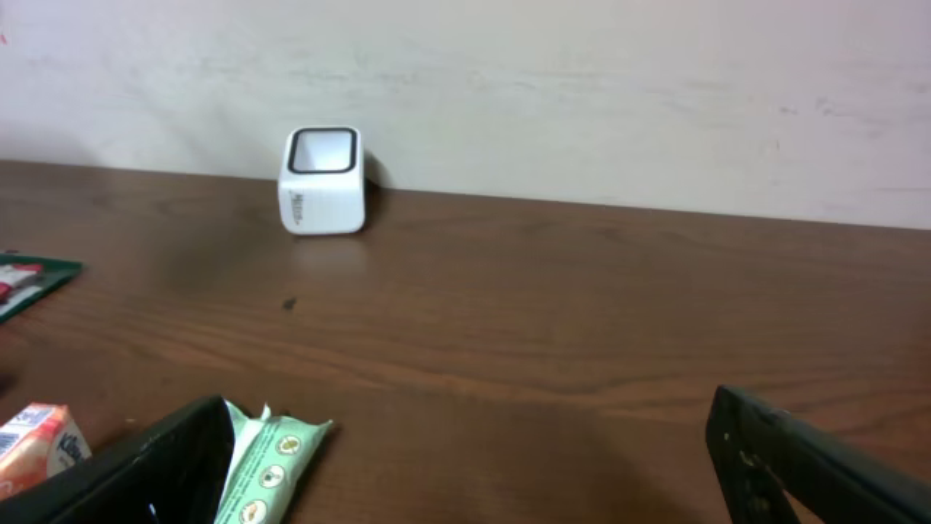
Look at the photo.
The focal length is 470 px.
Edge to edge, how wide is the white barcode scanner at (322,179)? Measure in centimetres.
9 cm
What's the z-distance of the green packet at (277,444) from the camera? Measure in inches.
10 in
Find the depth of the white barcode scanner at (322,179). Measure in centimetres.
49 cm
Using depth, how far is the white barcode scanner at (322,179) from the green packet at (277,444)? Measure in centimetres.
30 cm
